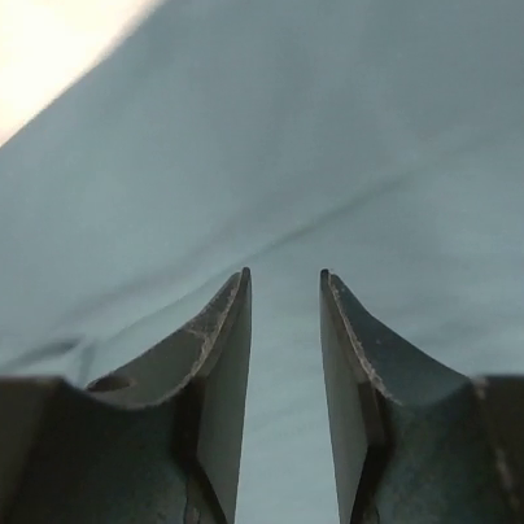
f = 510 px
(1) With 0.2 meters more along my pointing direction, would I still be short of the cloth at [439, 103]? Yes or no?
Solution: No.
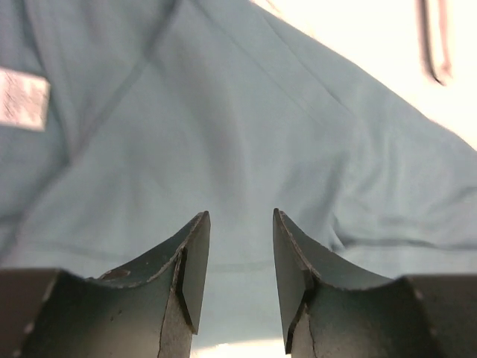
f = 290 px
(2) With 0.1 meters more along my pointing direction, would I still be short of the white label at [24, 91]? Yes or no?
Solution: No.
